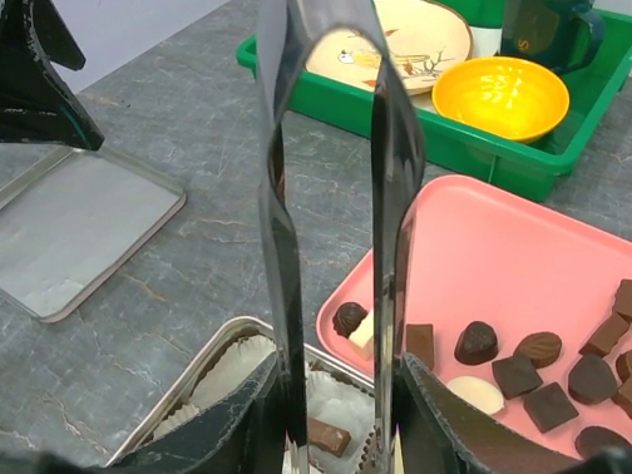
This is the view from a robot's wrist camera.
depth of the pink tray seen at (499, 260) (inches): 16.4
breadth of the dark chocolate seen at (478, 344) (inches): 1.1
depth to the dark chocolate seen at (478, 344) (inches): 14.2
